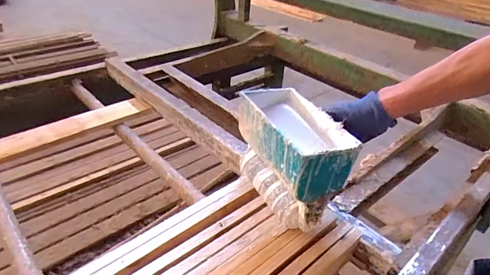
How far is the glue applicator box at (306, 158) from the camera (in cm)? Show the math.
Endpoints: (293, 88), (293, 229)
True size ≈ 21.8 cm
Size in pixels = 229 − 88 = 141 px
Focal length ≈ 340 px
Depth = focal length × true size / size in pixels = 340 × 21.8 / 141 = 52.6 cm
